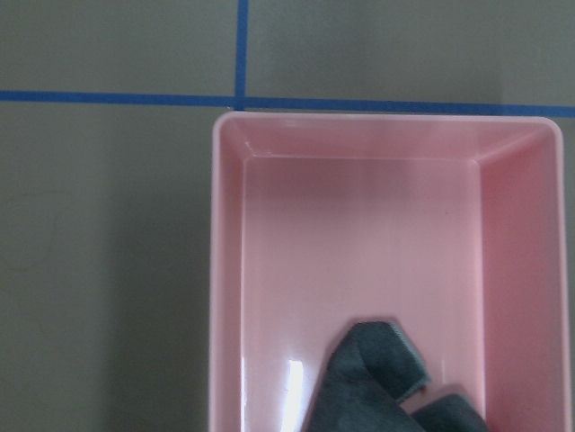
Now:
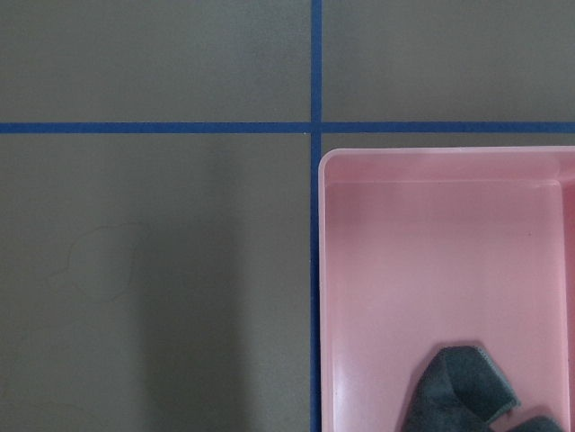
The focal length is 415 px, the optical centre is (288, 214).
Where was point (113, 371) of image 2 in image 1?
[29, 338]
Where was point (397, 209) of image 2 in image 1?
[317, 184]
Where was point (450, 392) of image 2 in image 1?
[361, 367]
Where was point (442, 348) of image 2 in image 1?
[356, 323]
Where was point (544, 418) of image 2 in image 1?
[456, 395]
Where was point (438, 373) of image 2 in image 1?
[349, 346]
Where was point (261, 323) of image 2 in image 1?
[178, 294]
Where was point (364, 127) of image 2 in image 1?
[287, 103]
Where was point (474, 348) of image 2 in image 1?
[387, 323]
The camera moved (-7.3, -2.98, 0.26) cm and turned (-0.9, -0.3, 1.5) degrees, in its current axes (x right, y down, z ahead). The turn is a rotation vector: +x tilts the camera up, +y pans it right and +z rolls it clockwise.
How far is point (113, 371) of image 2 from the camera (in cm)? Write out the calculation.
Match in image 1: (29, 338)
Lens distortion: small
With the camera's turn undone = (29, 338) rotated by (0.9, 0.3, -1.5) degrees = (36, 337)
Disparity in x = 36 - 113 = -77 px
Pixels from centre = 36 - 288 = -252 px
Depth = (focal length * move right - pixels from centre * move ahead) / disparity = (415 * (-7.3) - (-252) * 0.26) / (-77) = (-3029.5 - (-65.52)) / (-77) = -2963.98 / (-77) = 38.5 cm
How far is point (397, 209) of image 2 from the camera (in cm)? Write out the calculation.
Match in image 1: (317, 184)
Lens distortion: small
With the camera's turn undone = (317, 184) rotated by (0.9, 0.3, -1.5) degrees = (318, 177)
Disparity in x = 318 - 397 = -79 px
Pixels from centre = 318 - 288 = 30 px
Depth = (focal length * move right - pixels from centre * move ahead) / disparity = (415 * (-7.3) - 30 * 0.26) / (-79) = (-3029.5 - 7.8) / (-79) = -3037.3 / (-79) = 38.4 cm
